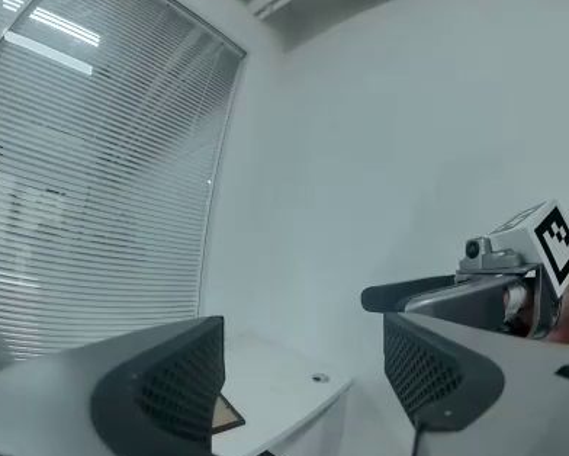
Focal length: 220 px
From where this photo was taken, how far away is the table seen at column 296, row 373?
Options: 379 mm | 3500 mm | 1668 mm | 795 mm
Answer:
795 mm
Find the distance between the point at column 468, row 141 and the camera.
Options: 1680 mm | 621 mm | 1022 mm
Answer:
621 mm
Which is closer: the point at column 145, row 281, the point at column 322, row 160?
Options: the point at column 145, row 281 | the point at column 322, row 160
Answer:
the point at column 145, row 281
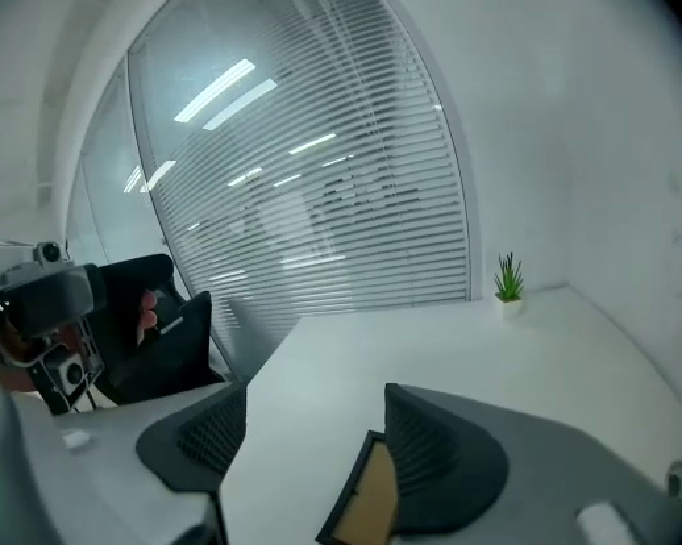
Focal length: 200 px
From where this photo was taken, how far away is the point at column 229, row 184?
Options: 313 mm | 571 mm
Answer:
571 mm
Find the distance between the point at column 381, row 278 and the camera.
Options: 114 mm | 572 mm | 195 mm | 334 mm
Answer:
572 mm
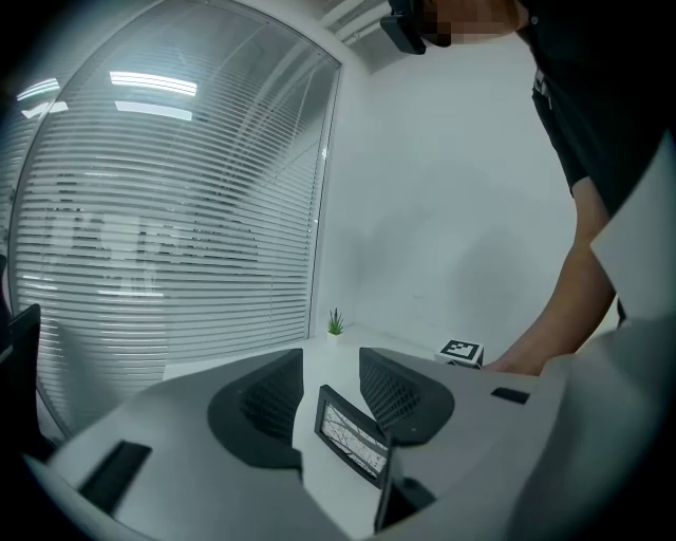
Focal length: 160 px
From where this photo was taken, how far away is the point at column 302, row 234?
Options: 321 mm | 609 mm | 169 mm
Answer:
609 mm
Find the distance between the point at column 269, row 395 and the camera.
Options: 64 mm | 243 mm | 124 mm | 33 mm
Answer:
64 mm
